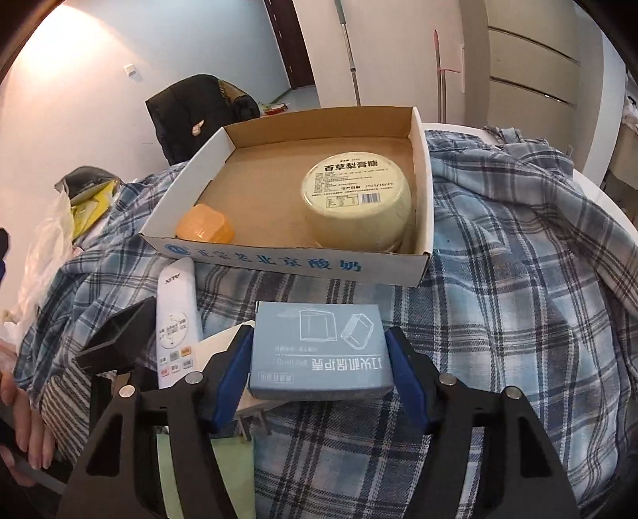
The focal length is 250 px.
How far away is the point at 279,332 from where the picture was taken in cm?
10.6

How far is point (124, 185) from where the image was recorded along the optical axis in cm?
31.4

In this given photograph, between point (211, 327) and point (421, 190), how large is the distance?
0.177 m

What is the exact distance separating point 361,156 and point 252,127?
185mm

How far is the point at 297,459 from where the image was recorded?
0.100 m

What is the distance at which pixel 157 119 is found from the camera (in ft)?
3.276

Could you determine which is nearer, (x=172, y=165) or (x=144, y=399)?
(x=144, y=399)

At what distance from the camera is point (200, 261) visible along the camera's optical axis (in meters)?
0.193

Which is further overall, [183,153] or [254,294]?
[183,153]

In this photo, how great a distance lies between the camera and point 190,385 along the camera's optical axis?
0.225ft

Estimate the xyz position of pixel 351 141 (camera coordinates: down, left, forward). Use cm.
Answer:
(-13.9, -3.7, 24.6)

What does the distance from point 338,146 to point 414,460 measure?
0.280 m

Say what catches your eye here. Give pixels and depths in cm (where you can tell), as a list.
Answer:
- black frame box (119, 331)
- light blue box (319, 351): 10.2 cm
- white remote (174, 319): 15.1 cm
- small orange case (205, 228): 19.1 cm
- cream round tub (359, 199): 13.2 cm
- shallow cardboard tray (286, 264): 15.8 cm

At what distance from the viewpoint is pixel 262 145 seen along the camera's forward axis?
0.283 metres

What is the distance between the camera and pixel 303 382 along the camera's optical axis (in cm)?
9.2

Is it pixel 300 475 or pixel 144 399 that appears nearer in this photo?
pixel 144 399

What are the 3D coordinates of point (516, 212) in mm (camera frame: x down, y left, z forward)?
(-48, -175, 160)

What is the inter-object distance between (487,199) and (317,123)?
195 millimetres
